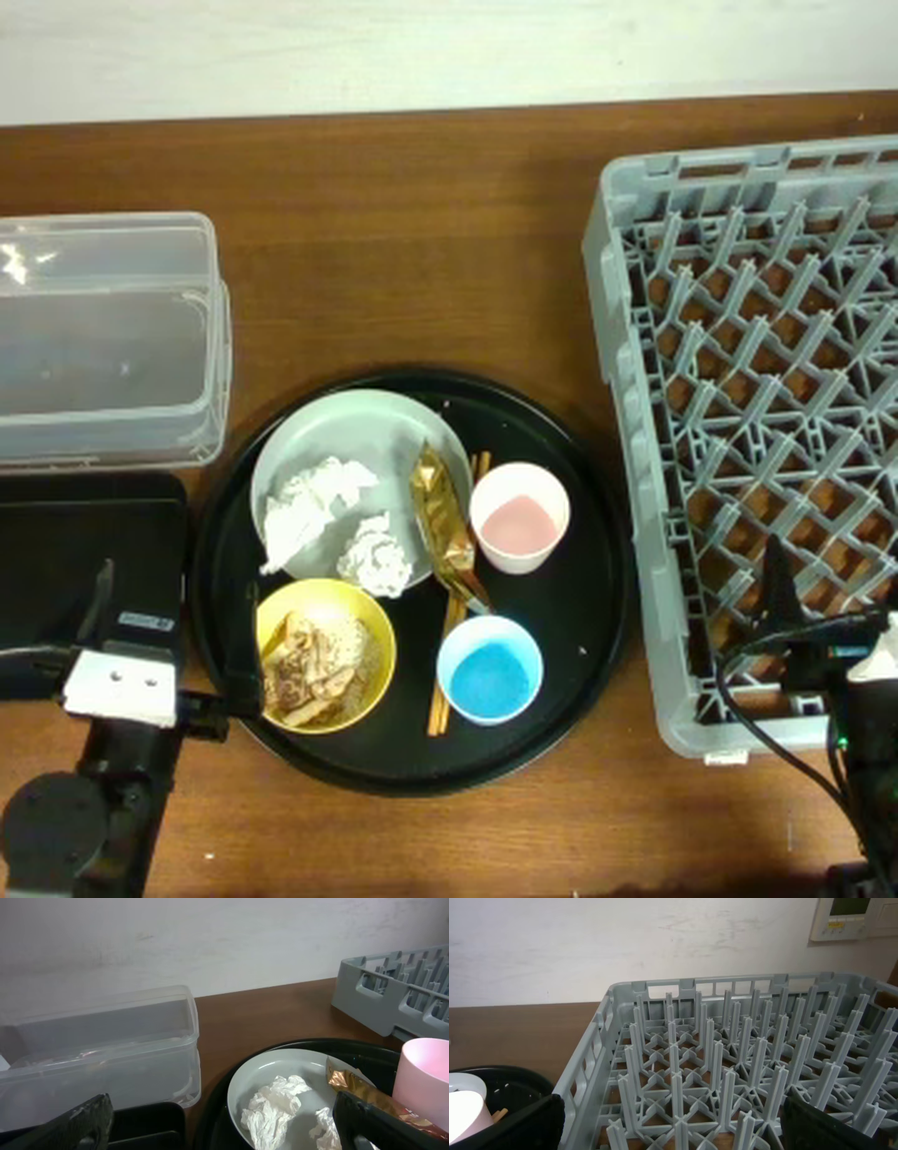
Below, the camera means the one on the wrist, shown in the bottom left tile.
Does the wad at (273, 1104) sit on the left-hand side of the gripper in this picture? no
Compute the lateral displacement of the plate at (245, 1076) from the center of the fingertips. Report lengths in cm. That's 3.0 cm right.
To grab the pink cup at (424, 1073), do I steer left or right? I'd say right.
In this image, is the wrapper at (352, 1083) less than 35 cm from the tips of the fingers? yes
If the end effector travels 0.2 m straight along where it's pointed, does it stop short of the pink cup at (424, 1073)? no
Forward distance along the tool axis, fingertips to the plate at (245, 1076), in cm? Estimated 19.1 cm.
